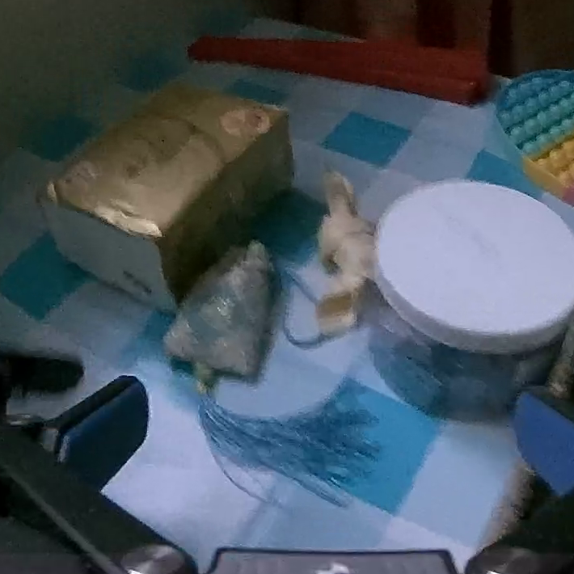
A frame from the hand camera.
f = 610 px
with the small cream soft toy seen at (342, 244) as reference, is the blue tassel seen at (297, 434) up or down in the image
down
Toward the red roll seen at (346, 62): does the gold tissue pack seen at (176, 187) go closer to the camera or farther from the camera?
farther
Looking at the frame, which way is the patterned sachet seen at (225, 325) from the blue tassel seen at (297, 434), up or down?
up
The red roll seen at (346, 62) stays put while the white-lidded jar seen at (475, 293) is moved to it. Is that move closer to the camera or farther from the camera?
farther
